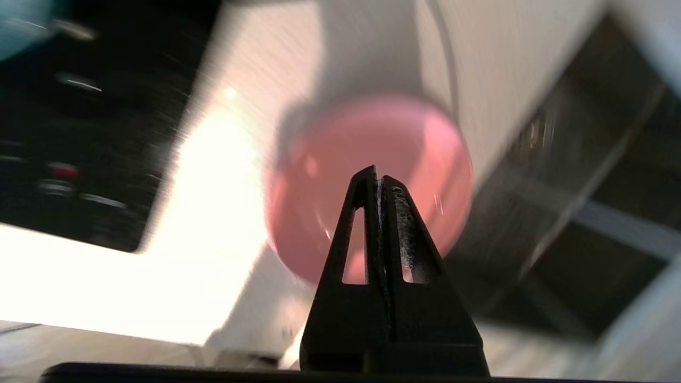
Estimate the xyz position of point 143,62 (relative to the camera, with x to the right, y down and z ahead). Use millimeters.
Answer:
(-143, -96, 247)

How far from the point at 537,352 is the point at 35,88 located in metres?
0.72

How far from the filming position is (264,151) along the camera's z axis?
30.1 cm

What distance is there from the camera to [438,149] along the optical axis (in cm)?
34.6

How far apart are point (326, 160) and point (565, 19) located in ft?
0.85

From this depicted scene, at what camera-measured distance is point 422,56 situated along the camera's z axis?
0.995ft

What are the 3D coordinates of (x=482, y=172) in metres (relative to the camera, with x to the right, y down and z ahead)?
(0.152, -0.026, 0.375)

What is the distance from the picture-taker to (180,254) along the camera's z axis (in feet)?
1.05

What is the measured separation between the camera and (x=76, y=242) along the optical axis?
0.941 feet

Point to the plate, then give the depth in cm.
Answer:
[314,175], 32.0 cm

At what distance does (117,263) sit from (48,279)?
5.5 centimetres

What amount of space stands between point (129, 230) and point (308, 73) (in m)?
0.20

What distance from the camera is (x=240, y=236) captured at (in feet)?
1.08

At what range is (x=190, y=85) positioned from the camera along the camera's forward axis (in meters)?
0.26

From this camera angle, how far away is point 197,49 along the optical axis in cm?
25.5
